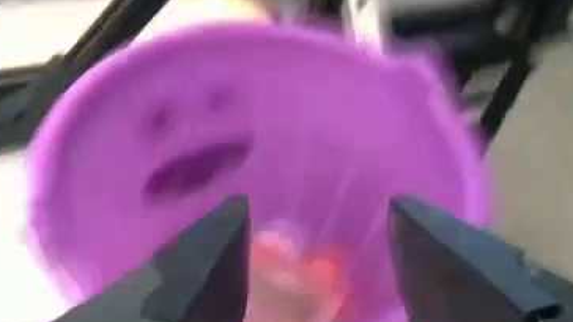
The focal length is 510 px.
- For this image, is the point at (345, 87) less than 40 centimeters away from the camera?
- Yes.
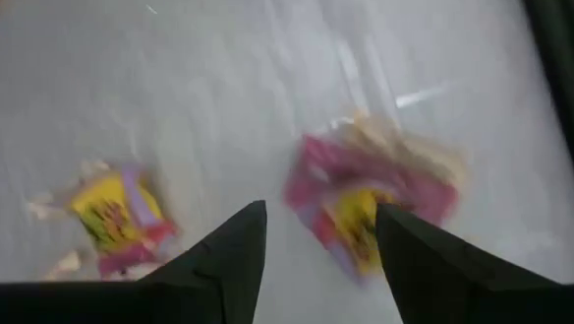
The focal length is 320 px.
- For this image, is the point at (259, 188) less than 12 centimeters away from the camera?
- No.
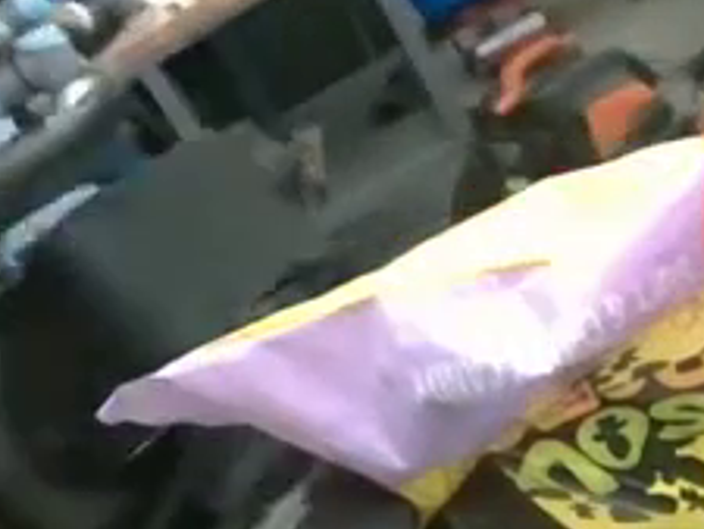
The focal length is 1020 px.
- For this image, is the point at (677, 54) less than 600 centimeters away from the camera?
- Yes.
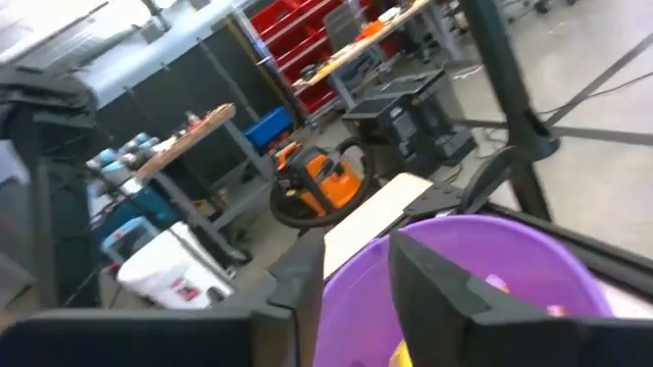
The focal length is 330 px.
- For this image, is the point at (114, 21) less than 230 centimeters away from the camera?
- No.
